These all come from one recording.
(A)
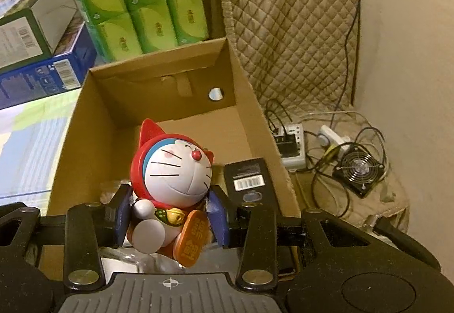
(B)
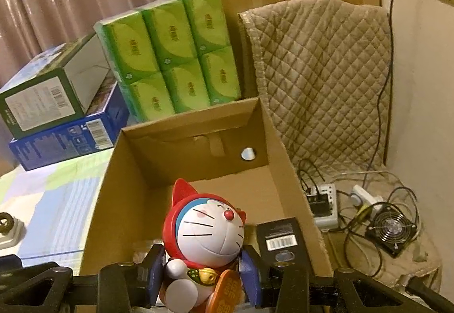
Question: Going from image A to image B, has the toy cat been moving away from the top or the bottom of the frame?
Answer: The top.

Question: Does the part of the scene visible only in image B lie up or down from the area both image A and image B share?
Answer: Up.

